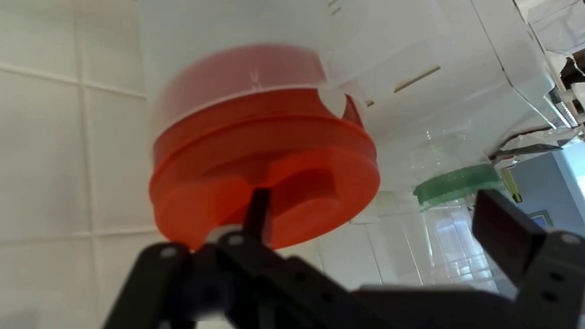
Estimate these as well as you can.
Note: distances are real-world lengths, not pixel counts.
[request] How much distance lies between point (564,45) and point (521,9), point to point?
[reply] around 566 millimetres
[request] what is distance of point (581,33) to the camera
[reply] around 625 millimetres
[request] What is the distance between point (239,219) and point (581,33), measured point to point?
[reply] around 726 millimetres
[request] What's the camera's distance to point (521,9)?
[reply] around 225 millimetres
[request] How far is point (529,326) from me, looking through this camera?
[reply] around 72 millimetres
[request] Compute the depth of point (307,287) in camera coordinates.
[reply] around 88 millimetres
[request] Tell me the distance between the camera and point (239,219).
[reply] around 173 millimetres
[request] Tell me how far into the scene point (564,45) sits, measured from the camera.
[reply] around 659 millimetres
